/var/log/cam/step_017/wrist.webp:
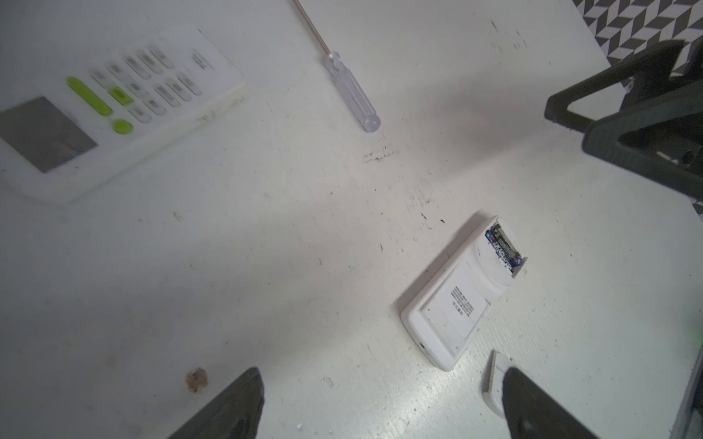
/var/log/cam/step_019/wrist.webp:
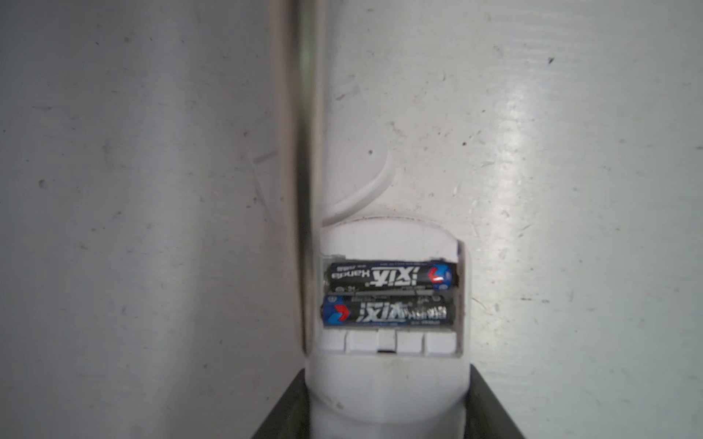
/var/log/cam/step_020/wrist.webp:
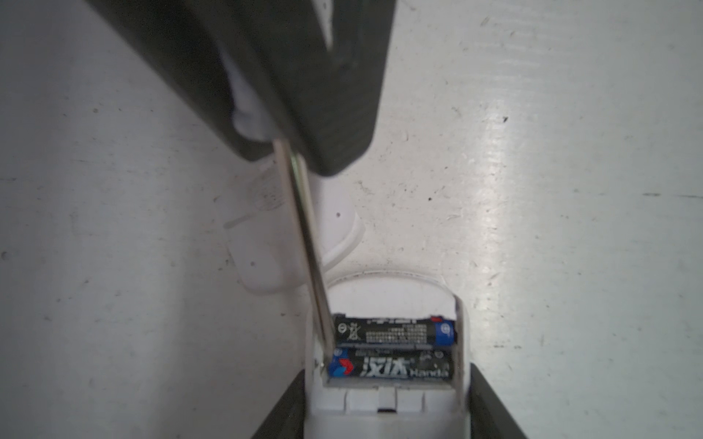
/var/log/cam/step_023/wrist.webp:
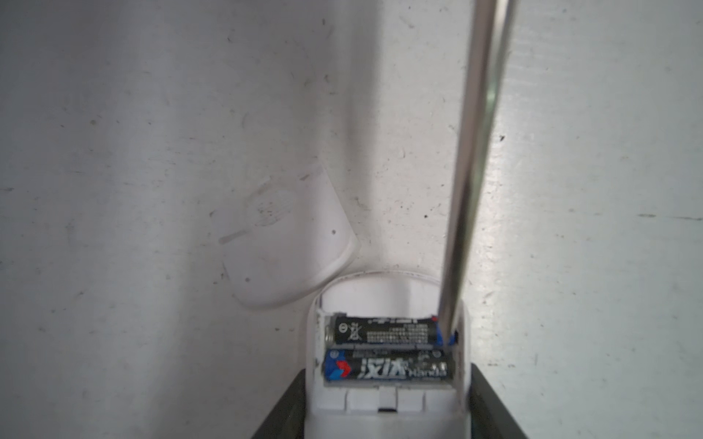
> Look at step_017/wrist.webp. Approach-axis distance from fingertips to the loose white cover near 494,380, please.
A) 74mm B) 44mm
A) 74mm
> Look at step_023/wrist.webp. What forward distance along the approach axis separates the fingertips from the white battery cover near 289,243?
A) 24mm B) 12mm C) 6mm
A) 24mm
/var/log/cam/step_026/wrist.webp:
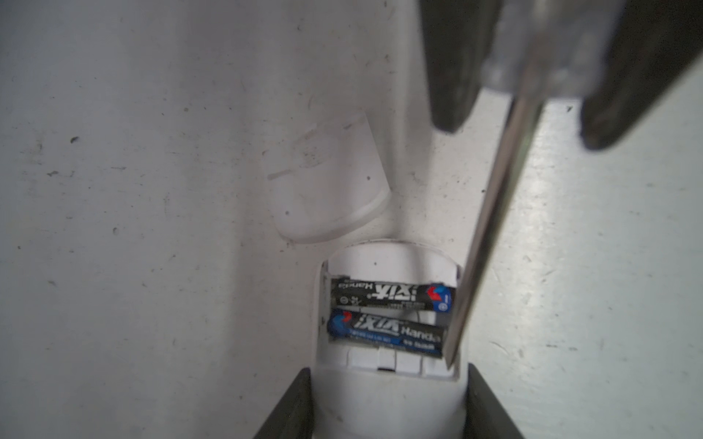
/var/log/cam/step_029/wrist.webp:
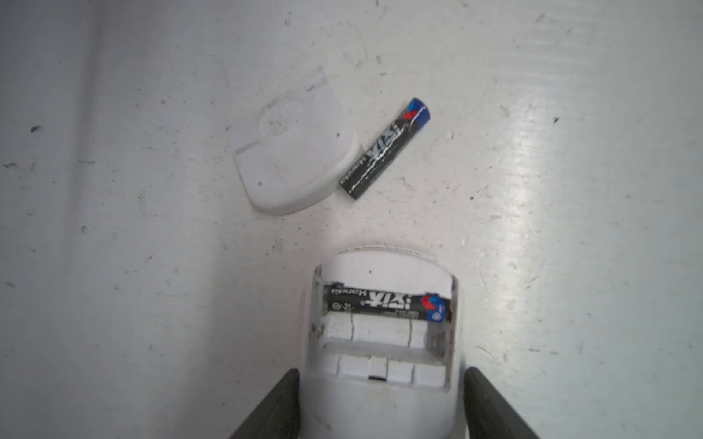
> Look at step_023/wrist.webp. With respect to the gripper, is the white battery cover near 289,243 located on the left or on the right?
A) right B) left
B) left
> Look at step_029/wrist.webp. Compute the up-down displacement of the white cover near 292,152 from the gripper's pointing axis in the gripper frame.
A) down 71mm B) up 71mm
B) up 71mm
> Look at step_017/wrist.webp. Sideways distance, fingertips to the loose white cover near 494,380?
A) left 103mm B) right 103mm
B) right 103mm
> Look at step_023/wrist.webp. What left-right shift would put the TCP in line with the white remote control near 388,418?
Right 5mm.
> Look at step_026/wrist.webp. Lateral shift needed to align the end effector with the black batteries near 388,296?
Right 6mm.
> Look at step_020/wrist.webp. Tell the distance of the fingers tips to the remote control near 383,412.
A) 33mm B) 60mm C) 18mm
C) 18mm
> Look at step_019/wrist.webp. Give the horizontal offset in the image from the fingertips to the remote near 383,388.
Right 3mm.
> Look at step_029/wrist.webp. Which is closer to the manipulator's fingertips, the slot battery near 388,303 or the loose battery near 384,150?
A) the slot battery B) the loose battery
A) the slot battery
